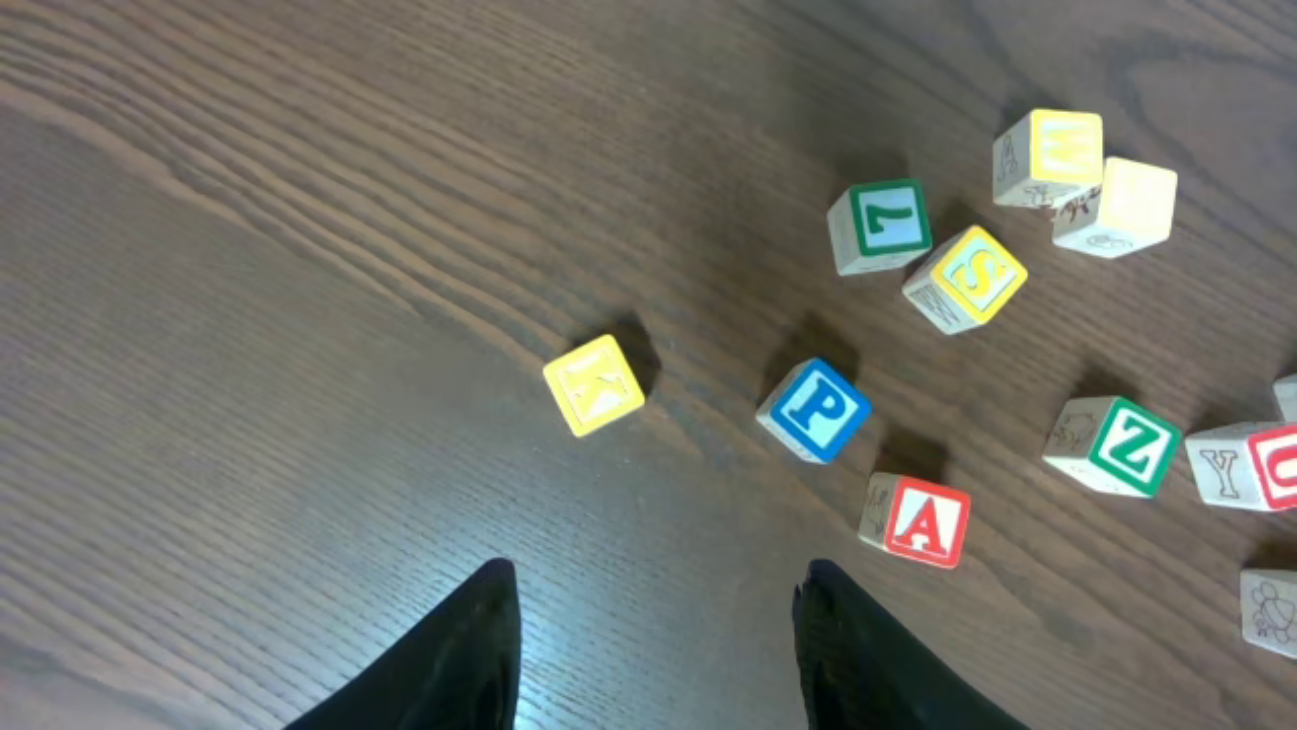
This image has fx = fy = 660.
Query: Would a left-to-right scan of this photo reach the yellow cube at pixel column 596, row 392 before the blue-lettered cube at pixel column 817, row 408?
(1) no
(2) yes
Result: 2
Query: Suppose the blue-lettered cube at pixel column 817, row 408 gets towed away from the yellow cube at pixel column 596, row 392. Which side of the blue-lettered cube at pixel column 817, row 408 is at the back, right or left?
(1) right
(2) left
Result: 2
